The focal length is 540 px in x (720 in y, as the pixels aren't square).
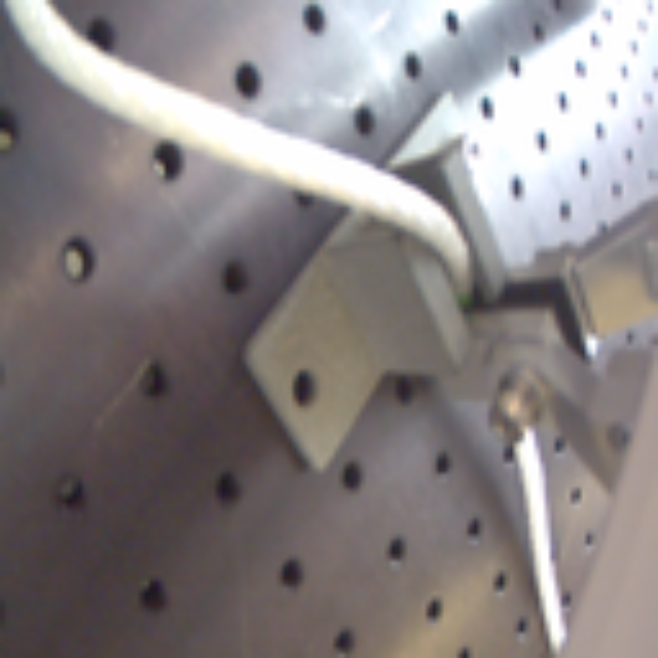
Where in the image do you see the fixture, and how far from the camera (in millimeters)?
(346, 321), 130 millimeters

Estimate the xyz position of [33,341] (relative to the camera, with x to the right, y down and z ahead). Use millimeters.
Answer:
(-56, 1, 91)

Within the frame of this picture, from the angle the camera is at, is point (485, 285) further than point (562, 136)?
No

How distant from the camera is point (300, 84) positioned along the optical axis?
4.93 inches

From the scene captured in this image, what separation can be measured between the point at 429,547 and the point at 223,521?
0.221ft

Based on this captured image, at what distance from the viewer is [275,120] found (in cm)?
12.1

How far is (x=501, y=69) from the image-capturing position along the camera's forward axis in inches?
6.81

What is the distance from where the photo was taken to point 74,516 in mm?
96

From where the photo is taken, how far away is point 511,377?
0.11m

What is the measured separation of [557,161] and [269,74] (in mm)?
127

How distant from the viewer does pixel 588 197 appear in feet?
0.69

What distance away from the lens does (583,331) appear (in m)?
0.11

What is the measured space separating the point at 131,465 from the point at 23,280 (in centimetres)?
3.5

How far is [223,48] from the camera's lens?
11.3 cm

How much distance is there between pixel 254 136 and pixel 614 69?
0.23 meters

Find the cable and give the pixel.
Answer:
(233, 141)

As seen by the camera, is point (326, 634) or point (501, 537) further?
point (501, 537)

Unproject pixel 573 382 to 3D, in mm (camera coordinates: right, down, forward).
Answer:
(44, 7, 93)

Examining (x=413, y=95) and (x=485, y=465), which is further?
(x=485, y=465)
